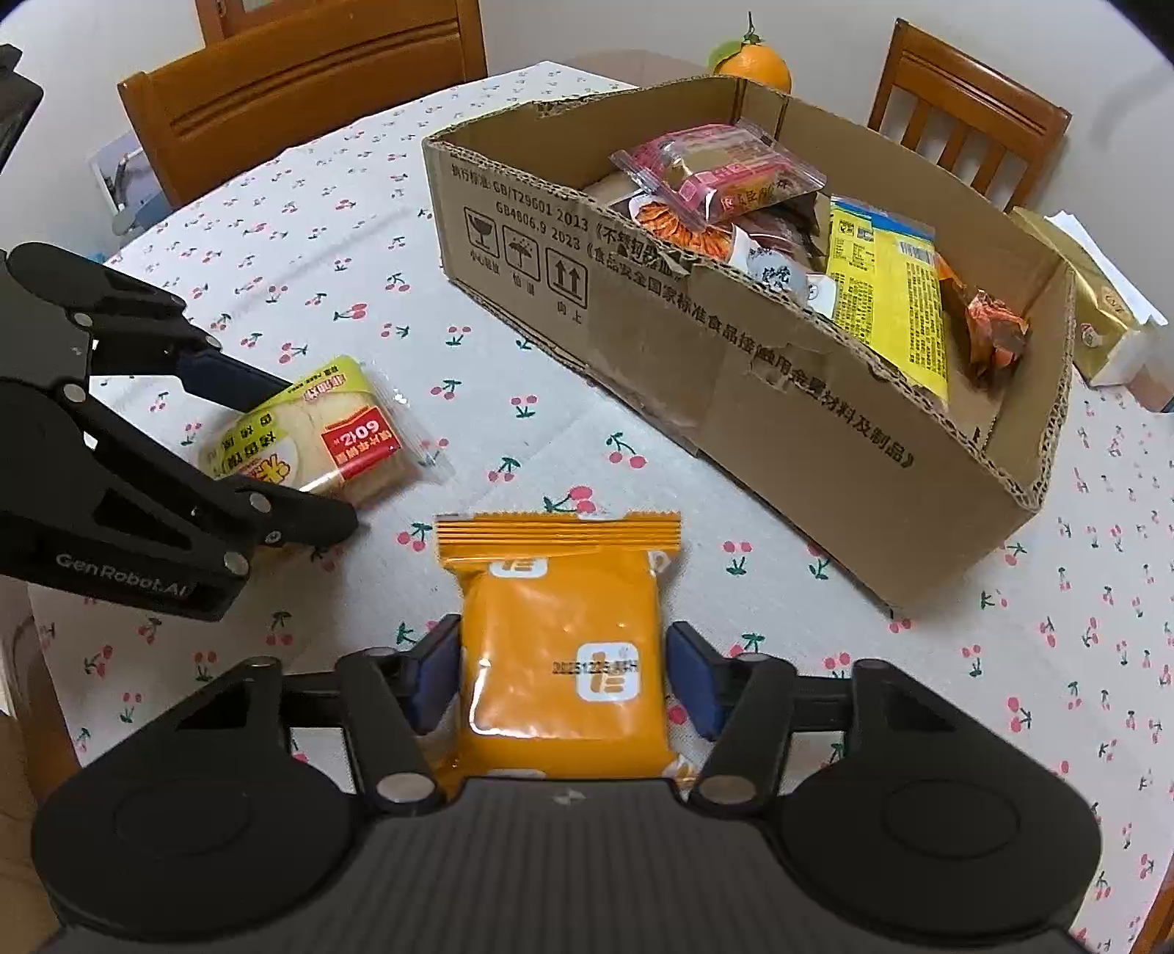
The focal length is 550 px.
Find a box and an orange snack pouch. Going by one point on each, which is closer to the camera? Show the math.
Box: pixel (743, 376), depth ≈ 15.3 cm
Orange snack pouch: pixel (560, 624), depth ≈ 13.0 cm
Compare the depths: 13.0 < 15.3
Closer: orange snack pouch
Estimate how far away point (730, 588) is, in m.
0.175
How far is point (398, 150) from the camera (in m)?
0.341
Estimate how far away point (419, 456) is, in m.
0.200
